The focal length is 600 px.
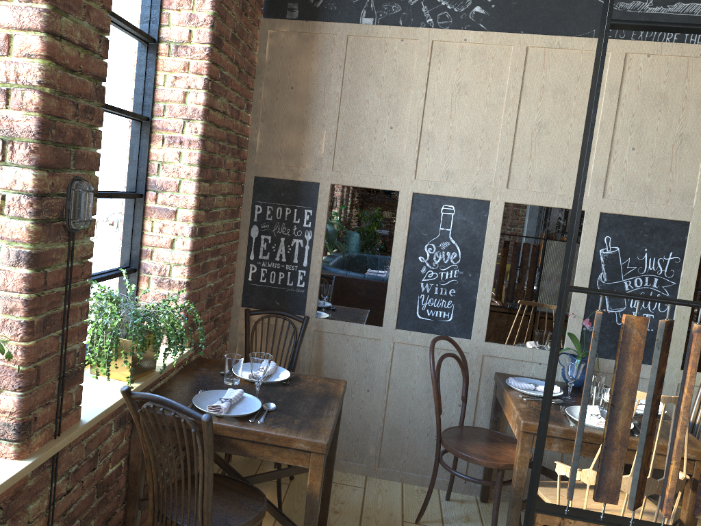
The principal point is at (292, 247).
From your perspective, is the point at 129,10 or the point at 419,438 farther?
the point at 419,438

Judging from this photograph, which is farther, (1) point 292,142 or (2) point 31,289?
(1) point 292,142

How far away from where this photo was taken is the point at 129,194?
2605 millimetres

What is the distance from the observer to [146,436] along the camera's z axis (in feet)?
6.56

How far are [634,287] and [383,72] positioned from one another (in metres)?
1.75

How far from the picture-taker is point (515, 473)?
8.52ft

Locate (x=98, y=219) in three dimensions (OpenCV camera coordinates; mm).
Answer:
(-785, -113, 2435)

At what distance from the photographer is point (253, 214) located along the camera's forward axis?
11.4 feet

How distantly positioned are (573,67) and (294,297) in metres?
1.92

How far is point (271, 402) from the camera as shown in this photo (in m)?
2.47

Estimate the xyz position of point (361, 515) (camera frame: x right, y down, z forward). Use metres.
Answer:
(0.35, 1.35, 3.05)

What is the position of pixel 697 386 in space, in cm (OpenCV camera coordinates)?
(210, 72, 314)

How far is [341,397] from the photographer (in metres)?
2.62

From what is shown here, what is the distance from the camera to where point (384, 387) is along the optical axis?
3419 mm

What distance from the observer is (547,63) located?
10.3 ft

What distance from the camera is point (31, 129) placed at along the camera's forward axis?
58.9 inches

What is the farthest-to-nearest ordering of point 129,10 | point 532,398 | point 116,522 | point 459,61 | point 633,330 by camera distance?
1. point 459,61
2. point 532,398
3. point 129,10
4. point 116,522
5. point 633,330

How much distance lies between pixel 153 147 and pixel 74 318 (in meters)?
1.17

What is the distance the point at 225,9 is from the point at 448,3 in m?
1.25

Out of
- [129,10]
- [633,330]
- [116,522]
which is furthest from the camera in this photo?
[129,10]

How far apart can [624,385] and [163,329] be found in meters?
1.55

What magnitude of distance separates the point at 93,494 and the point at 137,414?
33 centimetres

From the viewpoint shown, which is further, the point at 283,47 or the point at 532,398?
the point at 283,47
